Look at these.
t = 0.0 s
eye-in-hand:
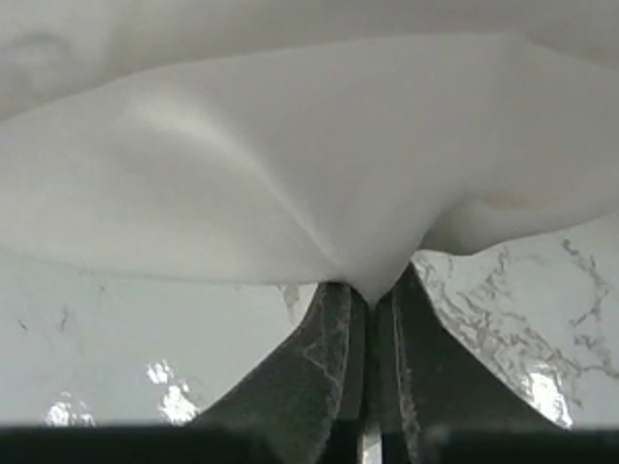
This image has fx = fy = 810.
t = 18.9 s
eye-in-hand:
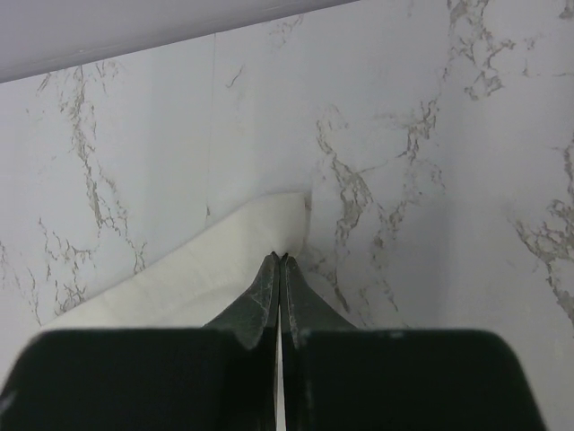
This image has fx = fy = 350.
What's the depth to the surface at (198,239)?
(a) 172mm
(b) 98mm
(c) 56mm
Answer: a
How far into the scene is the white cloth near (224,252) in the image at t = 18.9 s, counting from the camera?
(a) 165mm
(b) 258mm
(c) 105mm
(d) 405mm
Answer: a
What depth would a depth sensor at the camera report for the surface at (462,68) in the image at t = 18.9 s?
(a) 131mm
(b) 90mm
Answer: a
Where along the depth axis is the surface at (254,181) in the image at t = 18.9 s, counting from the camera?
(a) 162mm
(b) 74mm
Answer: a
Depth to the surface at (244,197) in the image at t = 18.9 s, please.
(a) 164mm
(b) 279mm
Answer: a
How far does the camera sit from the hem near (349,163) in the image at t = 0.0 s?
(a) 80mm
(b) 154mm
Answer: b
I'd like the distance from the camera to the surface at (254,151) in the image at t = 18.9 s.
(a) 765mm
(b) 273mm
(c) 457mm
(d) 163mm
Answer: d
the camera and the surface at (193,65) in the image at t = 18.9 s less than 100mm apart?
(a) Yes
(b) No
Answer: b
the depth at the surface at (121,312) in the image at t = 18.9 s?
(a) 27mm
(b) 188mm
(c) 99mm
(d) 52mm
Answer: b
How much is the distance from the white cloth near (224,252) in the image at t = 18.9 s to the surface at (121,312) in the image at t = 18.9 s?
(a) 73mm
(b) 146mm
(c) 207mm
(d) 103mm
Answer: a
